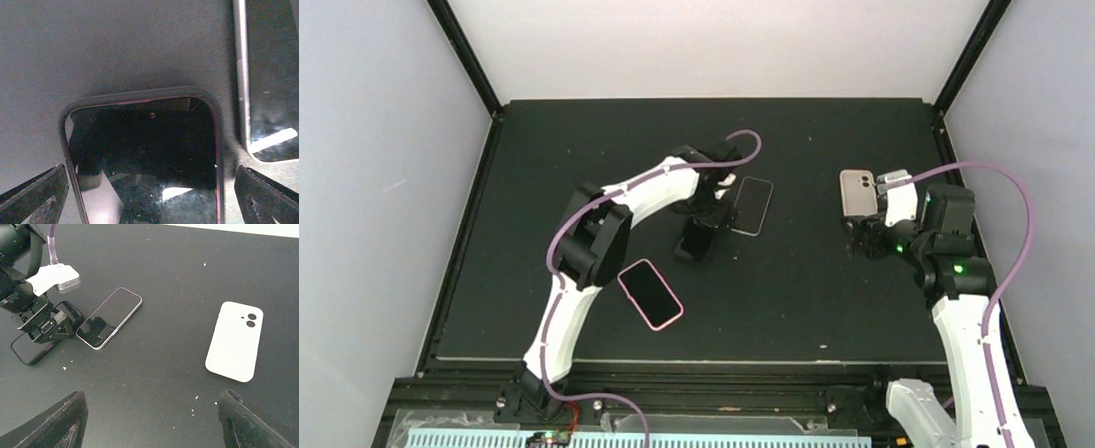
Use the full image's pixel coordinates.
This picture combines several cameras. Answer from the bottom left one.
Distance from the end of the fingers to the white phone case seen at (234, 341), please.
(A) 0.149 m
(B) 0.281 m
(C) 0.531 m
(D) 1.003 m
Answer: B
